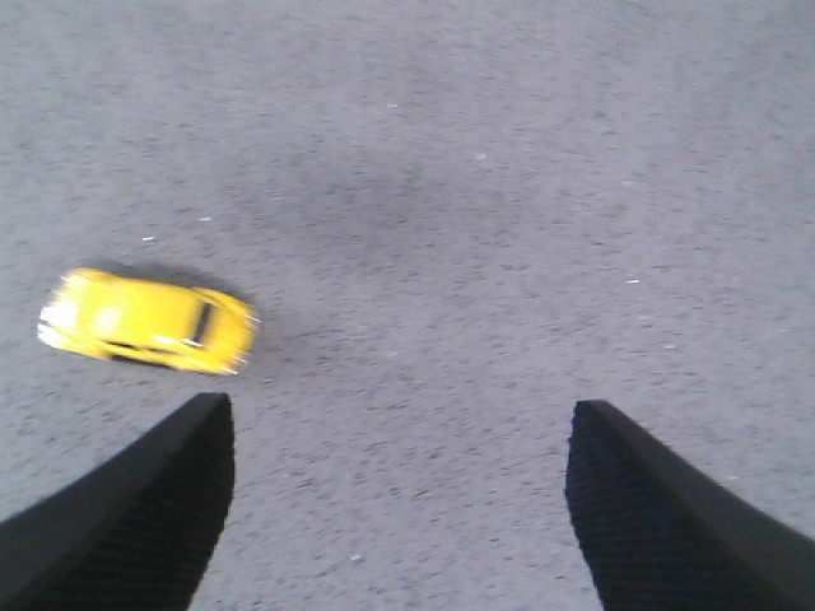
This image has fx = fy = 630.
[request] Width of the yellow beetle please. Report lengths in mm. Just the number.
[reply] 43
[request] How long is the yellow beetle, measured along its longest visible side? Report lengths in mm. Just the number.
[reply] 111
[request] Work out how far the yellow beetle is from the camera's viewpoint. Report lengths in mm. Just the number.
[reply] 335
